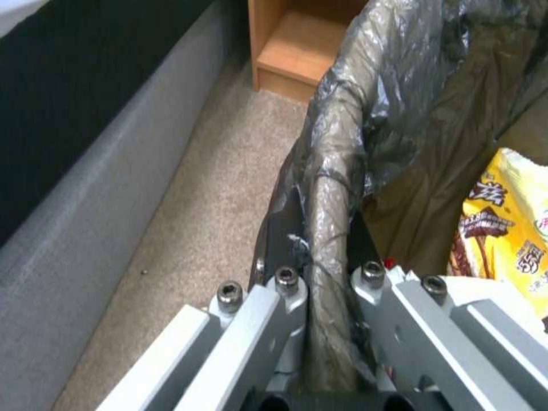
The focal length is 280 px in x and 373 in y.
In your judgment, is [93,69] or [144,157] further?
[144,157]

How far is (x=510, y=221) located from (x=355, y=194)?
0.587ft

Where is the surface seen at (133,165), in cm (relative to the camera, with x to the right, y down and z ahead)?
(-23.1, -5.5, 46.0)

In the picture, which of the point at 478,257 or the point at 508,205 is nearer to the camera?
the point at 508,205

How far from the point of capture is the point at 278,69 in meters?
0.673

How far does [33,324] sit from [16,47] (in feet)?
0.813

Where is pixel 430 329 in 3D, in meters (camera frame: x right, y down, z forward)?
(0.040, 0.023, 0.070)

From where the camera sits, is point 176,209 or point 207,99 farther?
point 207,99

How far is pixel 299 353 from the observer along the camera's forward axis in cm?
9.5

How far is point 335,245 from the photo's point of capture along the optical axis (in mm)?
99

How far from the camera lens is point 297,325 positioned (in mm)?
93

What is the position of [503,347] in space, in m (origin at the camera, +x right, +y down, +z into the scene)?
(0.057, 0.025, 0.068)

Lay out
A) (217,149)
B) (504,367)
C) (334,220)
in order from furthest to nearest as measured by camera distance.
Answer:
(217,149) > (334,220) > (504,367)

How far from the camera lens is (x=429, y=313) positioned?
2.92 inches

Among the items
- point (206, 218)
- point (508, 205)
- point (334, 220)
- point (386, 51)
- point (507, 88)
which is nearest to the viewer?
point (334, 220)

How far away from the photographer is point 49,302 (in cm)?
36.4

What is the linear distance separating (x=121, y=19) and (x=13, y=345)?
1.078 feet

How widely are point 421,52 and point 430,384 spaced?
12.2cm

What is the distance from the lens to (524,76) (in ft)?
0.592

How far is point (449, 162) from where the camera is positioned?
222mm

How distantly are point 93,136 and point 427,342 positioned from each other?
430 millimetres

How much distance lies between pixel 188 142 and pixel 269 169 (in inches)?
7.91

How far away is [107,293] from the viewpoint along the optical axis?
479 millimetres
